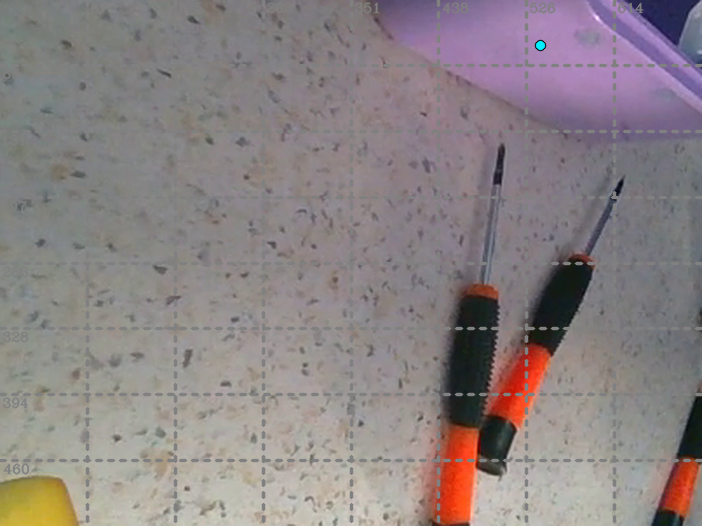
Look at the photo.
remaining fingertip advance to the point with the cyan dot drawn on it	11.8 cm.
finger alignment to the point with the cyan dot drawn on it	3.3 cm right; 4.4 cm up.
